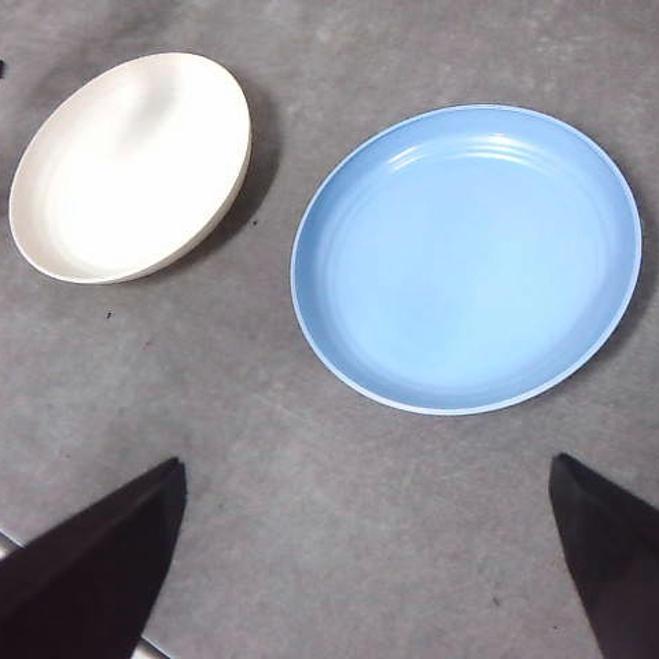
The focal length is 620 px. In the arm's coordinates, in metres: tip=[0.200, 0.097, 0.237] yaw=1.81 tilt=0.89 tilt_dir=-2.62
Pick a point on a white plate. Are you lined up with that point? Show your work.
White plate: at (132, 170)
Going straight down, the gripper lands at: (505, 579)
Offset right in the image ≈ -0.255 m
Offset up in the image ≈ 0.296 m
Image right, in the arm's axes = (cos(yaw), sin(yaw)) = (cos(1.81), sin(1.81)) = (-0.237, 0.972)
Image up, in the arm's axes = (-sin(yaw), cos(yaw)) = (-0.972, -0.237)
Move = offset right × image right + offset up × image up = -0.255 × (-0.237, 0.972) + 0.296 × (-0.972, -0.237) = (-0.227, -0.318) m
New position = tip + move = (0.200, 0.097) + (-0.227, -0.318) = (-0.027, -0.221) m
Length of the move = √((-0.227)² + (-0.318)²) = 0.391 m
Lined up (within 0.02 m)? 0.391 ≥ 0.02, so no
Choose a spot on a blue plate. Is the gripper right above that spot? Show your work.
Blue plate: at (464, 267)
Going straight down, the gripper lands at: (505, 579)
Offset right in the image ≈ -0.006 m
Offset up in the image ≈ 0.173 m
Image right, in the arm's axes = (cos(yaw), sin(yaw)) = (cos(1.81), sin(1.81)) = (-0.237, 0.972)
Image up, in the arm's axes = (-sin(yaw), cos(yaw)) = (-0.972, -0.237)
Move = offset right × image right + offset up × image up = -0.006 × (-0.237, 0.972) + 0.173 × (-0.972, -0.237) = (-0.167, -0.047) m
New position = tip + move = (0.200, 0.097) + (-0.167, -0.047) = (0.033, 0.050) m
Length of the move = √((-0.167)² + (-0.047)²) = 0.173 m
Lined up (within 0.02 m)? 0.173 ≥ 0.02, so no
